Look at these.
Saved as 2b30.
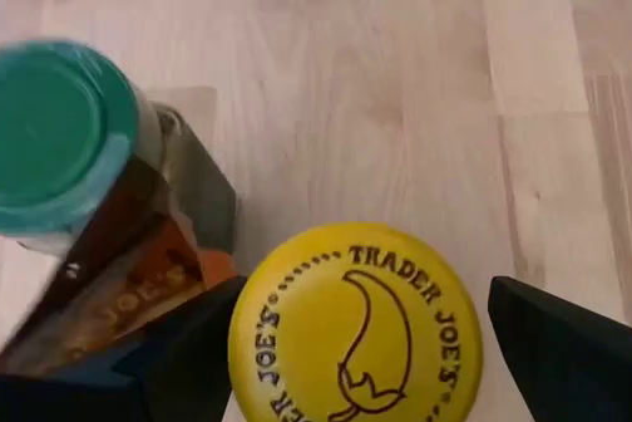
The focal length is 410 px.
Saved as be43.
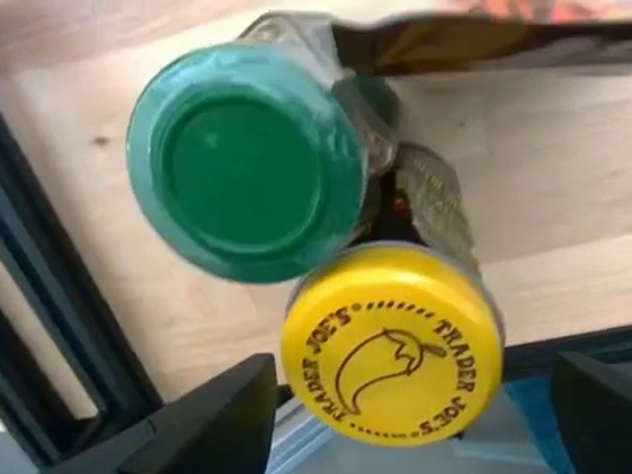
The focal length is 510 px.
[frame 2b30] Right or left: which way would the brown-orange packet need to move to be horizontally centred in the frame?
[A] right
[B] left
[A] right
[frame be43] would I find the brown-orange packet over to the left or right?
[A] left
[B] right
[B] right
